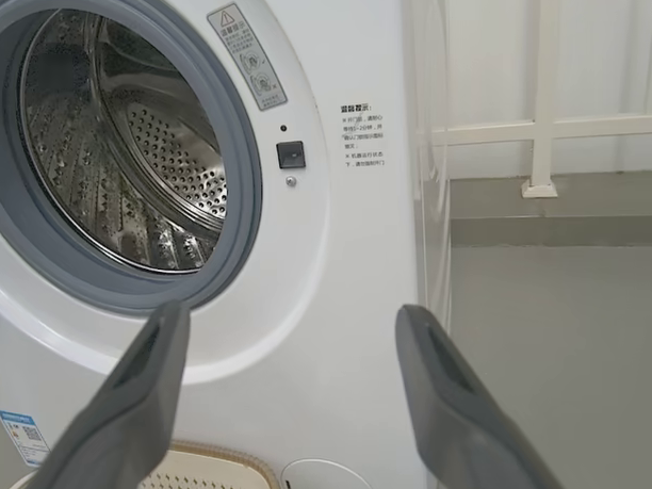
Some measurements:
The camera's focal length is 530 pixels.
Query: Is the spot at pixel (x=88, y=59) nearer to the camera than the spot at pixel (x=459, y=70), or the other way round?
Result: Looks like the spot at pixel (x=88, y=59).
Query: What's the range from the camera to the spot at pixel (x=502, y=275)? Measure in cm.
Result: Somewhere near 108.9cm.
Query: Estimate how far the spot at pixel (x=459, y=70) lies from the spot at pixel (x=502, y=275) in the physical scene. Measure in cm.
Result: I'd say 45.2cm.
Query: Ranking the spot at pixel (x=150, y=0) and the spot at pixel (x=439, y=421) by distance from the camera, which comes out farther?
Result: The spot at pixel (x=150, y=0), by depth.
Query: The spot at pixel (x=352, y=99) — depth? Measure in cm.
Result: 36.1cm.
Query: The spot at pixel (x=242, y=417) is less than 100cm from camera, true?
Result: Yes.
